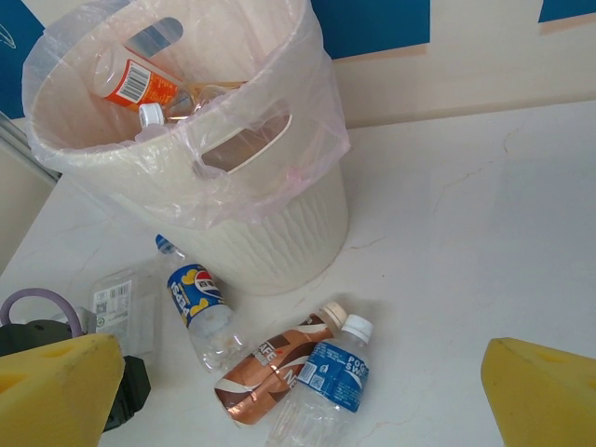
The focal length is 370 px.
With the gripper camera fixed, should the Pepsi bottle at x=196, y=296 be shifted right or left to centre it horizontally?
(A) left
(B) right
B

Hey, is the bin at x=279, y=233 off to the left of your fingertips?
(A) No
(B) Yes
B

